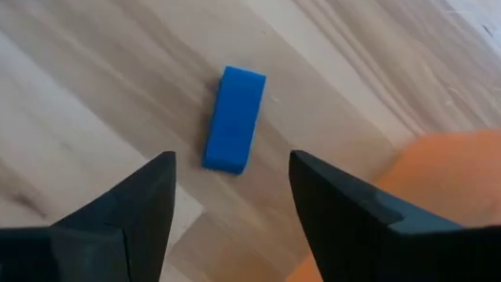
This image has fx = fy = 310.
How far must I translate sideways so my jaws align with the small blue eraser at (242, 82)? Give it in metres.
Answer: 0.006 right
quick one: wrist camera frame, up or down for the fingers to point at the small blue eraser
Answer: up
Give me the depth of the small blue eraser. Give it in metres.
Answer: 0.145
